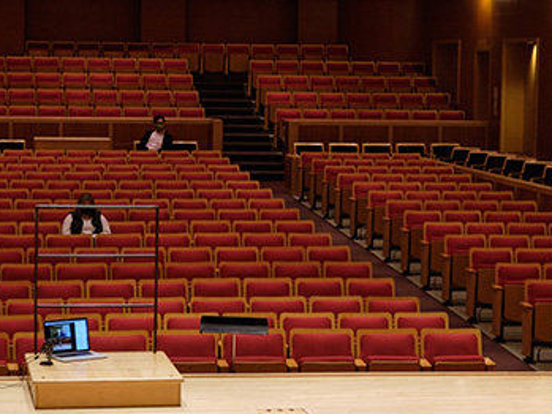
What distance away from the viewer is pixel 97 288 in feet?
32.4

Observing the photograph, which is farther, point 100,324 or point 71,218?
point 71,218

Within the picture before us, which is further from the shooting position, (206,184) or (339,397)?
(206,184)

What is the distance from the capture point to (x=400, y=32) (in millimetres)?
25859

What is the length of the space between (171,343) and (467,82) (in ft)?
52.2

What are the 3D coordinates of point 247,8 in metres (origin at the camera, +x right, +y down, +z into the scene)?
(-0.56, -3.85, 26.77)

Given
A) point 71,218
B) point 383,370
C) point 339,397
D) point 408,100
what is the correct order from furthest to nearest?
1. point 408,100
2. point 71,218
3. point 383,370
4. point 339,397

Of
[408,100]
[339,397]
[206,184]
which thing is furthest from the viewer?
[408,100]

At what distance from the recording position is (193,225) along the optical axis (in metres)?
12.7

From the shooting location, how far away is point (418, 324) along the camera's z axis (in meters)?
9.18

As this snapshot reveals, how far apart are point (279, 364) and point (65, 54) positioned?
16788mm

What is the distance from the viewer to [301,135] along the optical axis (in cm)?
2104

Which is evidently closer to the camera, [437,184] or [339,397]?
[339,397]

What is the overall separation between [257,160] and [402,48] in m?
5.69

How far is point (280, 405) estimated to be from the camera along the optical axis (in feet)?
23.1

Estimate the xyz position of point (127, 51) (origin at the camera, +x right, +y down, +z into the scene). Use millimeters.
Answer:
(-2759, -2888, 25514)

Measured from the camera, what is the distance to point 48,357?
7228mm

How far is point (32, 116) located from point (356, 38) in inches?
323

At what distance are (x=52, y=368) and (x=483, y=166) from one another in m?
13.0

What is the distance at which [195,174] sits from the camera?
16.0 m

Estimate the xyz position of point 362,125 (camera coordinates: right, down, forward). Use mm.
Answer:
(1318, -1241, 21127)

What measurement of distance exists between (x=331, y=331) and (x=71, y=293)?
1997 mm

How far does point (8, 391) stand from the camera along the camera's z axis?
7.29 meters
